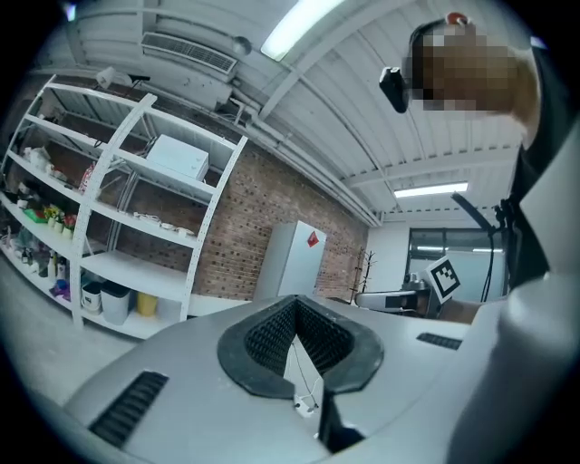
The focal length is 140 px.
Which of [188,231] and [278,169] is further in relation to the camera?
[278,169]

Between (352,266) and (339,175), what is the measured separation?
225.8 cm

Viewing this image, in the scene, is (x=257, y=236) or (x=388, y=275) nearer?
(x=257, y=236)

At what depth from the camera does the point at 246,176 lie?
1.751 m

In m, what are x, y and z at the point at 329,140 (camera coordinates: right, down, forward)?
(0.572, -1.398, 1.840)

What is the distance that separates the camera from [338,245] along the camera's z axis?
9.634ft

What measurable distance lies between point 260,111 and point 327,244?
2523mm

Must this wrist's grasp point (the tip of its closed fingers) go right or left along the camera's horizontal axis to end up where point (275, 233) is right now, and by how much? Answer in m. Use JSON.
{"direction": "left", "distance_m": 0.235}

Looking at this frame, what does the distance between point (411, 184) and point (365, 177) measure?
95.2 cm

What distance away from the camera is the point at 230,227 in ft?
5.389

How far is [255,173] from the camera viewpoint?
1.822 meters

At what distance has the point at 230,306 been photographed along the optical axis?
1.591 m

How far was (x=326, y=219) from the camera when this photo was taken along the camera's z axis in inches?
106.17

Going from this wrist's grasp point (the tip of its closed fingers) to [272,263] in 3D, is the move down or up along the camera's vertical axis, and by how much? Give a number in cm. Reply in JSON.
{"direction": "down", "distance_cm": 34.0}

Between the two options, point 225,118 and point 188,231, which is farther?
point 225,118

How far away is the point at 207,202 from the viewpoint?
1.379 metres

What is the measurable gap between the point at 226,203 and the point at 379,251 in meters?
3.869

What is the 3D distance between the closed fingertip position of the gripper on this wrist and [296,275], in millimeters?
1441

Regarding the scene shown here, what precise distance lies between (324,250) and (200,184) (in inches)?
92.62

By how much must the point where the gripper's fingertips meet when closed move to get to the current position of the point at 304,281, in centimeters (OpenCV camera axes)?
(14.2, 54.4, 143.7)

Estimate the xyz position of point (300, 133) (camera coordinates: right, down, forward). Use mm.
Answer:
(127, -1511, 1861)

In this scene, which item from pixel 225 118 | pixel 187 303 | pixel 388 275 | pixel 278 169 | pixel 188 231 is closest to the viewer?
pixel 187 303

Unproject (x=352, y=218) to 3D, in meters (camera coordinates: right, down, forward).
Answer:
(1.543, -0.302, 3.296)

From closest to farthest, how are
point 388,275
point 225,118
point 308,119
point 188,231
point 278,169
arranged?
point 188,231, point 225,118, point 308,119, point 278,169, point 388,275

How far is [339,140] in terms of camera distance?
1800mm

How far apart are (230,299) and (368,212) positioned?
3187 millimetres

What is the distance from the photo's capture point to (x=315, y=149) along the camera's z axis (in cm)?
209.7
